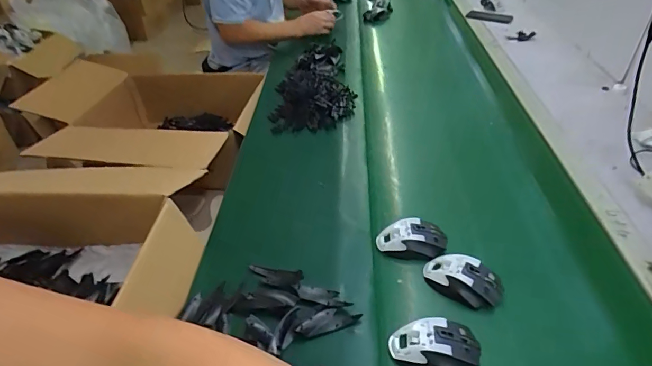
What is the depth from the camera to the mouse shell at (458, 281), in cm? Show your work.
Edge pixels: (425, 263), (502, 299)
Physical size parallel to the image plane: about 13.1 cm
Size in pixels = sqrt((502 - 425)^2 + (299 - 263)^2) = 85 px
Focal length: about 420 px
Depth = focal length * physical size / size in pixels = 420 * 13.1 / 85 = 64.7 cm
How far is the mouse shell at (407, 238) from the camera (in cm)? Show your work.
Edge pixels: (375, 238), (447, 240)
Physical size parallel to the image plane: about 12.5 cm
Size in pixels = sqrt((447 - 375)^2 + (240 - 238)^2) = 72 px
Depth = focal length * physical size / size in pixels = 420 * 12.5 / 72 = 72.9 cm
